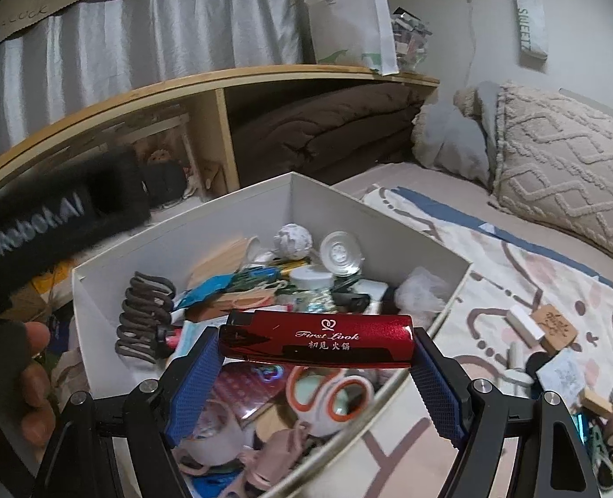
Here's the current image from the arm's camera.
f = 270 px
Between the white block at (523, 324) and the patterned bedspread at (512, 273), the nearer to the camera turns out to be the white block.
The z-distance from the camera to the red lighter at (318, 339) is 10.0 cm.
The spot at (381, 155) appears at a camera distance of 75.8 cm.
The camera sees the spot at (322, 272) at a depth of 31.8 cm.
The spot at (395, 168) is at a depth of 77.3 cm.
